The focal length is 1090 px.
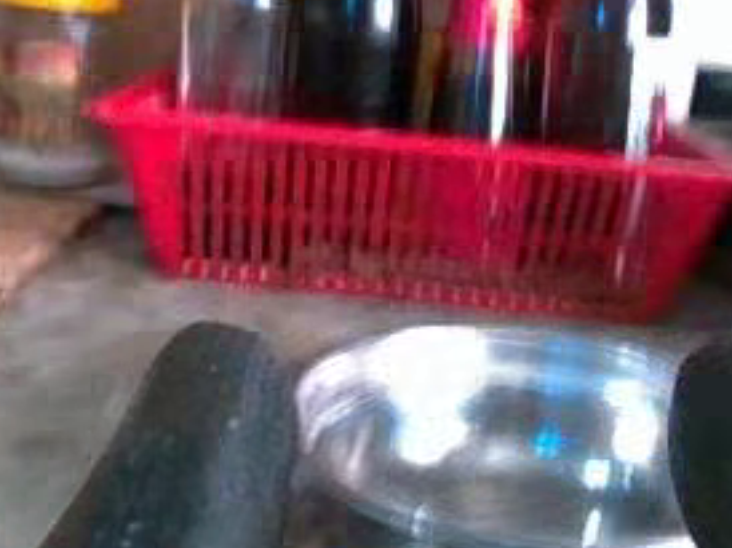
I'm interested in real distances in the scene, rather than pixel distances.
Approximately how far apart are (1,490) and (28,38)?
1.205 ft

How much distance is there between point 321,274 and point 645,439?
0.767 feet

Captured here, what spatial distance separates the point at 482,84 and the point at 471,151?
0.051 metres

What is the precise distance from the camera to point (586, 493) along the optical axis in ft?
1.012

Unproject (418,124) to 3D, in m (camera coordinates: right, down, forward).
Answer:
(0.026, -0.075, 0.544)

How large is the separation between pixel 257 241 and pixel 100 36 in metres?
0.202

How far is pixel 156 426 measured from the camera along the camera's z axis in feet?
0.264

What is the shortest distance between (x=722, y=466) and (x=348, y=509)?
16.0 cm

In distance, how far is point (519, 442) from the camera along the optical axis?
0.323 meters

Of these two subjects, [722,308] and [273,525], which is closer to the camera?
[273,525]

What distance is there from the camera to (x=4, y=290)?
0.464m

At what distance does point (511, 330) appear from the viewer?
0.341 meters

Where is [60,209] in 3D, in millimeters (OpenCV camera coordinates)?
(-167, -35, 599)

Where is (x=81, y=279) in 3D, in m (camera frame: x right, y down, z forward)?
(-0.132, 0.002, 0.509)

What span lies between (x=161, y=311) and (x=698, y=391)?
396 mm

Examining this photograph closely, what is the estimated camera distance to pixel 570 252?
51.3 centimetres

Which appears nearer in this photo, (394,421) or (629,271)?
(394,421)

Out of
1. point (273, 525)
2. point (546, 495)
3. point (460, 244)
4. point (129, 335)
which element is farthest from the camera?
point (460, 244)

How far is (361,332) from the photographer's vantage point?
0.479 meters

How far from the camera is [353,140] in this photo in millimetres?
475

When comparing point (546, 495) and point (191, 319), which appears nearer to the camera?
point (546, 495)

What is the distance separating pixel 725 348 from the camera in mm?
95

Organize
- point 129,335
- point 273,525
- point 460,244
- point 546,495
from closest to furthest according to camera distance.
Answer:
point 273,525, point 546,495, point 129,335, point 460,244
